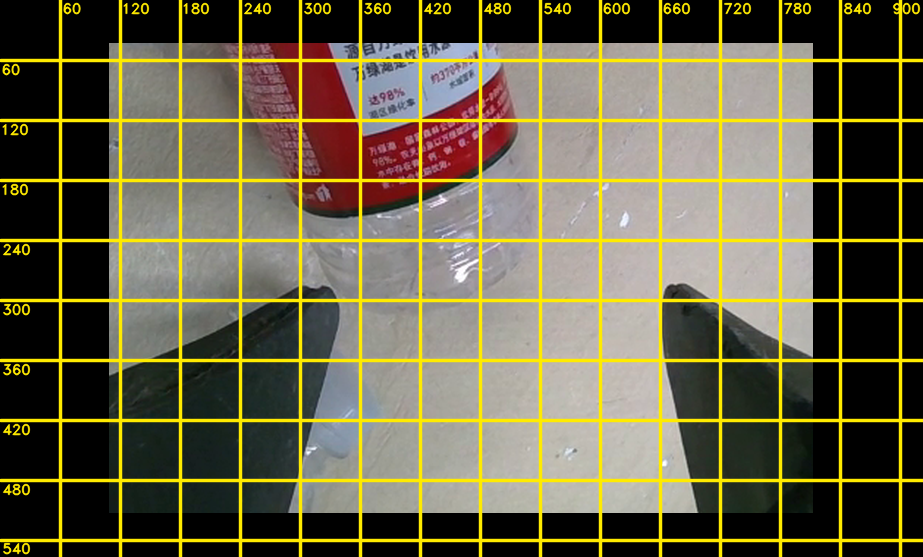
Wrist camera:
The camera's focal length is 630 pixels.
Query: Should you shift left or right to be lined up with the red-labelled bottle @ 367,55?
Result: Left.
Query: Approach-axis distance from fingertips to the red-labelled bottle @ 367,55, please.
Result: About 2.4 centimetres.
